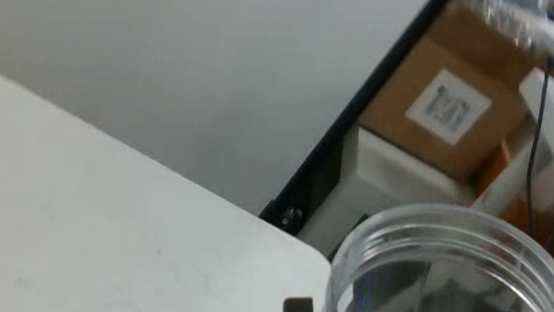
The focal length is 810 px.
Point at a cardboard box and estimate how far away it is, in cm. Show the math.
Position in the image: (451, 103)
Opposite edges: (414, 154), (504, 37)
Span in pixels = sqrt((504 - 414)^2 + (154 - 37)^2) = 148 px
Physical span ≈ 23.7 cm
Depth = focal length * physical span / span in pixels = 810 * 23.7 / 148 = 129.7 cm
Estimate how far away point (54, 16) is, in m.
1.075
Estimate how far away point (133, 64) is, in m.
1.119
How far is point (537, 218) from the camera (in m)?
1.223
